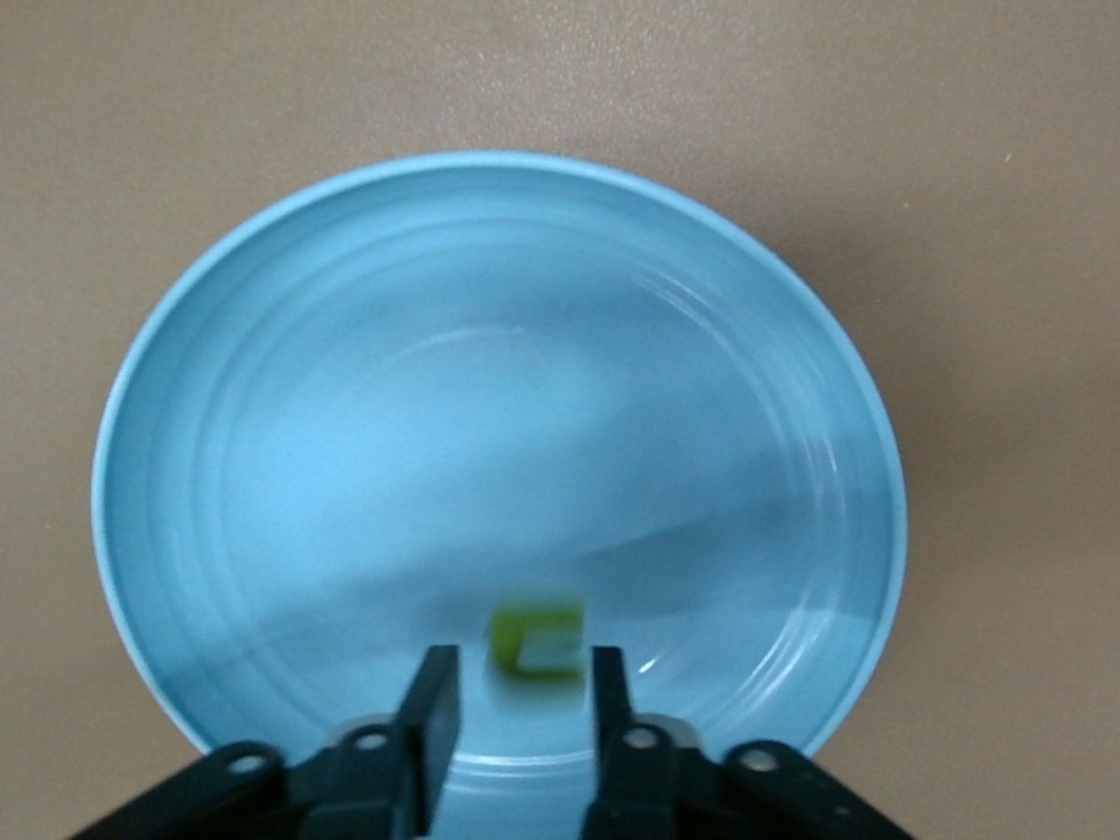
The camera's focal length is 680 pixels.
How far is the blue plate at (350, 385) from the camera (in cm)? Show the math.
True span ≈ 19.1 cm
Opposite edges: (91, 496), (903, 496)
Span in the image = 903 - 91 = 812 px
Depth = focal length × true span / span in the image = 680 × 19.1 / 812 = 16.0 cm
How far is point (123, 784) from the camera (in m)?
0.217
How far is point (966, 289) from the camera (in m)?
0.167
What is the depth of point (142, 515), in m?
0.167
